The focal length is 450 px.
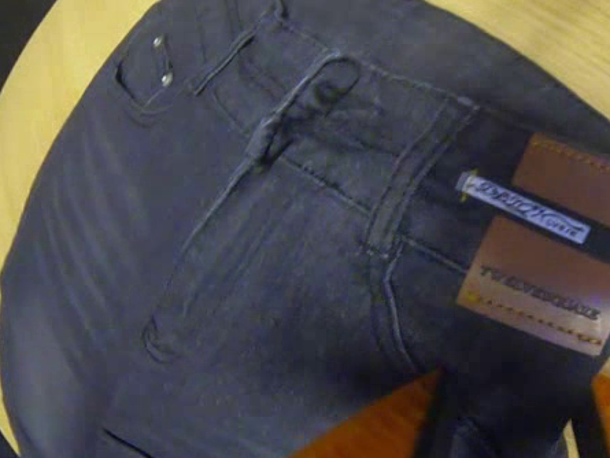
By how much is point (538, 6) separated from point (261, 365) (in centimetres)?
20.3

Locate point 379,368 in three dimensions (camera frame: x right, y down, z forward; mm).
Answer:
(23, 57, 153)

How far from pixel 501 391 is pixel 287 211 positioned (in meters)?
0.11

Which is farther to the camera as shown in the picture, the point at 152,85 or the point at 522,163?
the point at 152,85

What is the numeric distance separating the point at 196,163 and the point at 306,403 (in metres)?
0.12

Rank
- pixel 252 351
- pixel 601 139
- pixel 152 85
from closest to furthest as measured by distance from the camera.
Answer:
1. pixel 601 139
2. pixel 252 351
3. pixel 152 85

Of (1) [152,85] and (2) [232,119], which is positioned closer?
(2) [232,119]

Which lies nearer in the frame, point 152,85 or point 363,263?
point 363,263

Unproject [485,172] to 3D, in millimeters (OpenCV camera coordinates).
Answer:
(60, -22, 136)

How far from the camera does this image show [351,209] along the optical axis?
162mm

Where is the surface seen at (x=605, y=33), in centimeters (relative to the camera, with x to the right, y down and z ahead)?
(11.1, -9.0, 12.8)

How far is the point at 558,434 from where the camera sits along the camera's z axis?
4.73 inches

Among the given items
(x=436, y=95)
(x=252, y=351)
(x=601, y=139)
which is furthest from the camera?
(x=252, y=351)

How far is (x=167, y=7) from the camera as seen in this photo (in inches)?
9.68

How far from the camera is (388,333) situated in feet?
0.50

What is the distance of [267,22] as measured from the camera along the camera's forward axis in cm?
19.9

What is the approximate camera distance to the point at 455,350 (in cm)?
13.7

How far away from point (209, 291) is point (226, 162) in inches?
2.43

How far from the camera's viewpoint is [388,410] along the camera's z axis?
121mm

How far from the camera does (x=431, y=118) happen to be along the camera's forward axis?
0.502 feet

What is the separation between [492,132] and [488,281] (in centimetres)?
6.0

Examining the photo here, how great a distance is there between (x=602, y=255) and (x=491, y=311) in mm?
41

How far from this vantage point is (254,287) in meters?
0.18
